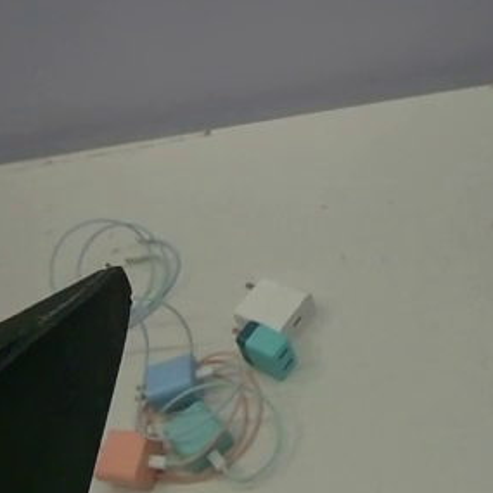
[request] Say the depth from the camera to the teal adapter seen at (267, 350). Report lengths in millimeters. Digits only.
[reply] 597
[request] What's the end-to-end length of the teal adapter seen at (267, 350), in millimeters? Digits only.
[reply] 60
